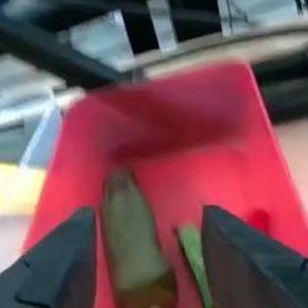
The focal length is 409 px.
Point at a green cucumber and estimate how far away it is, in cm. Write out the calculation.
Position in the image: (135, 247)
Endpoints: (105, 254), (158, 243)
Apparent size = √((158 − 105)² + (254 − 243)²) = 54 px
Actual size ≈ 2.9 cm
Distance from the camera = focal length × actual size ÷ apparent size = 409 × 2.9 ÷ 54 = 22.0 cm
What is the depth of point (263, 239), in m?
0.084
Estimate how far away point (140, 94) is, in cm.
29.3
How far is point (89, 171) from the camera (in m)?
0.278
